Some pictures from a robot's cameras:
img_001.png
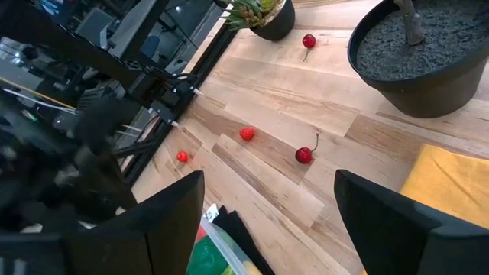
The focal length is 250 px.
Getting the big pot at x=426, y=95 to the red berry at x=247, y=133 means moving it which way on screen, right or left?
Left.
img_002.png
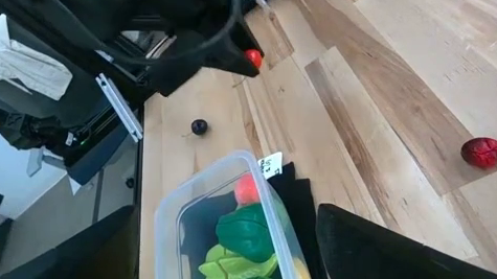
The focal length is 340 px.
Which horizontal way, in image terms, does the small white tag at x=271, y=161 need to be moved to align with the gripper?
Left.
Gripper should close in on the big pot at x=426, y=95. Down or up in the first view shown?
Up.
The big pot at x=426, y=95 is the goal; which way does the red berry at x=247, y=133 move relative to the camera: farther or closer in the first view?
Closer.
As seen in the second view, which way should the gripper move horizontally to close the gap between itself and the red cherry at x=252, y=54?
Right.
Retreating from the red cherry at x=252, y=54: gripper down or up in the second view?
Down.
